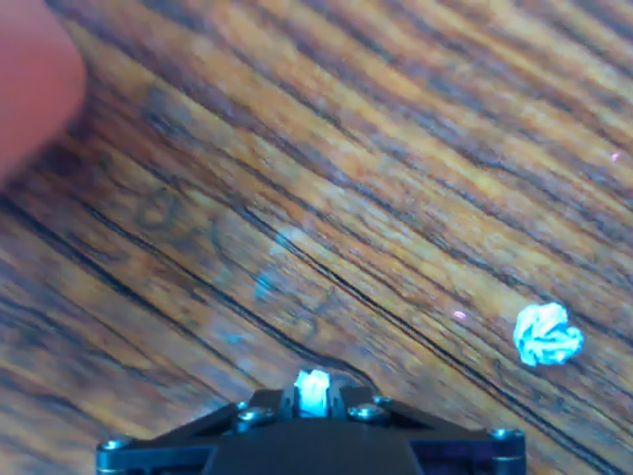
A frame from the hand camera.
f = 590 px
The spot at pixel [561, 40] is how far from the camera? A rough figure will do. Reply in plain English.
From the lens, the spot at pixel [561, 40] is about 360 millimeters away.
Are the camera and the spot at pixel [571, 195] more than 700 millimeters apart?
No.
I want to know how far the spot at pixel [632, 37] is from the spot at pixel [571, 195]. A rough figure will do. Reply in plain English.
The spot at pixel [571, 195] lies at a distance from the spot at pixel [632, 37] of about 100 millimeters.
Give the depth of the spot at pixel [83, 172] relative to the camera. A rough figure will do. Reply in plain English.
The camera depth at the spot at pixel [83, 172] is 409 millimeters.
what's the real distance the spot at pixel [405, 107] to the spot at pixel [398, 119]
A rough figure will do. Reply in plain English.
Measured point to point, the spot at pixel [405, 107] and the spot at pixel [398, 119] are 8 millimeters apart.
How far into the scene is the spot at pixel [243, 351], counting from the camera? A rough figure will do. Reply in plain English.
The camera depth at the spot at pixel [243, 351] is 417 millimeters.
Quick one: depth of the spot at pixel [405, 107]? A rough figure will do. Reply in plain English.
From the look of it, the spot at pixel [405, 107] is 377 millimeters from the camera.
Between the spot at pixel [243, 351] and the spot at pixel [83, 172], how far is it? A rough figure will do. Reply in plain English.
The spot at pixel [83, 172] and the spot at pixel [243, 351] sit about 165 millimeters from each other.
